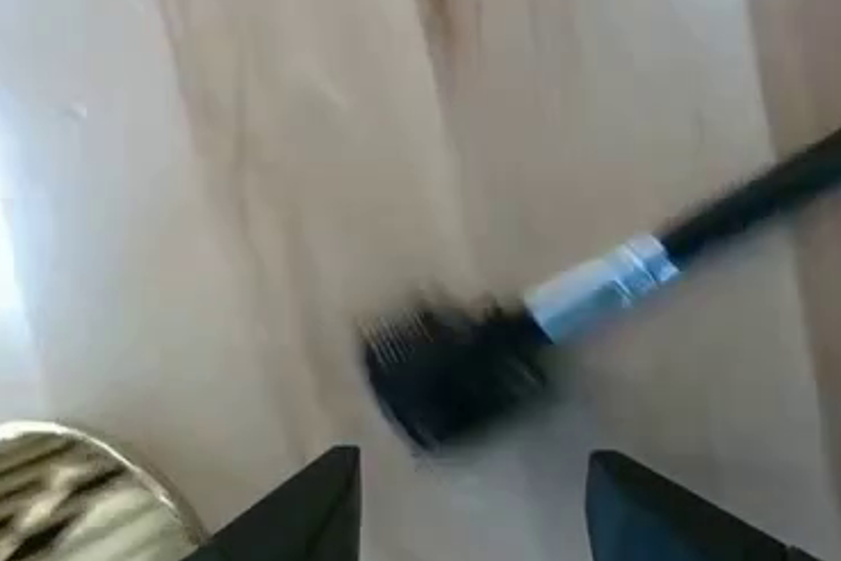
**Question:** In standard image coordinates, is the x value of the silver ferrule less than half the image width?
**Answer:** No

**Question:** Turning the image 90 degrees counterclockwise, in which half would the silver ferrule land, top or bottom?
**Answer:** Top

